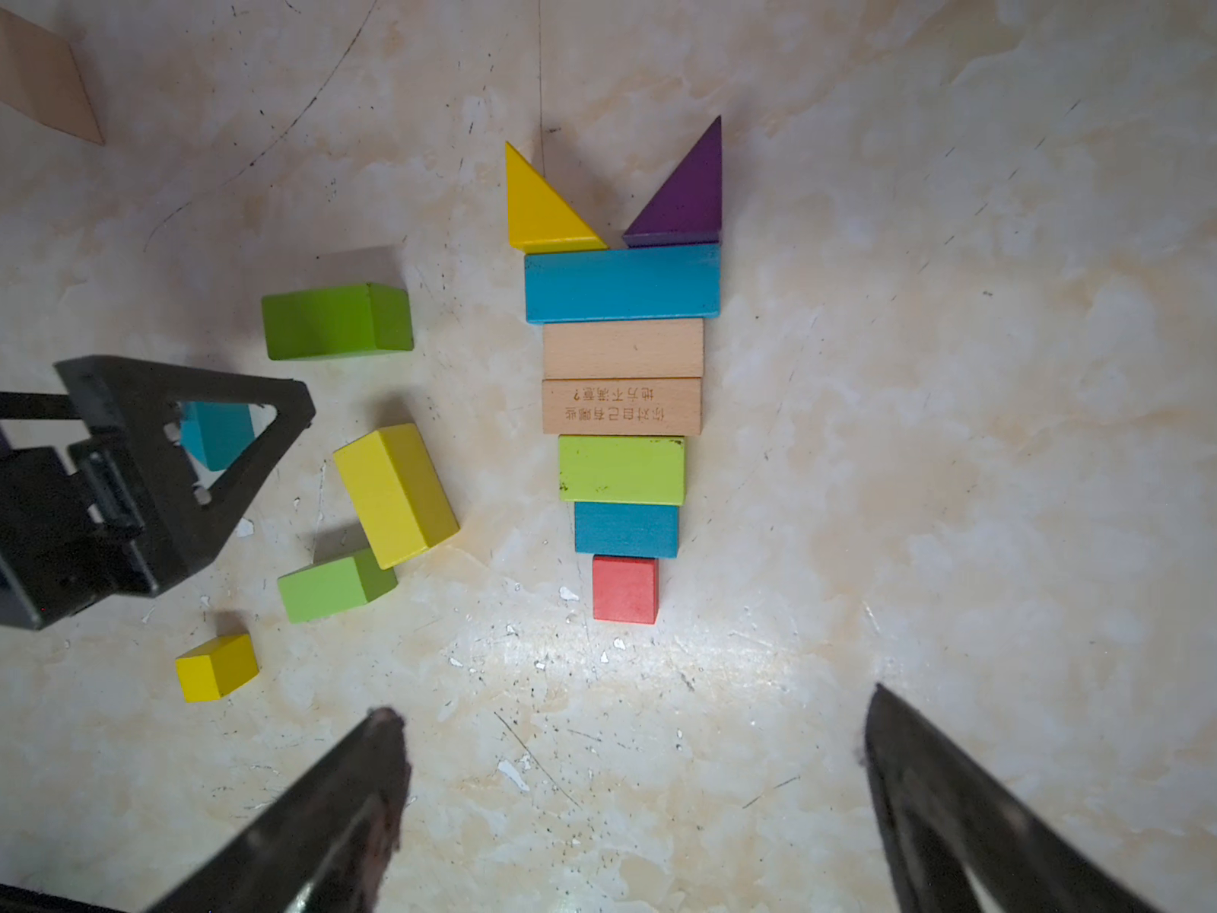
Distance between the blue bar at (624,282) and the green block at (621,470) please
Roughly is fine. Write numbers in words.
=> Seventy-nine millimetres.
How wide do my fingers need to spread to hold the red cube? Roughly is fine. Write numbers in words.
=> Thirty-two millimetres.
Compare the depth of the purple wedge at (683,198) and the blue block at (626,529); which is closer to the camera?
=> The purple wedge.
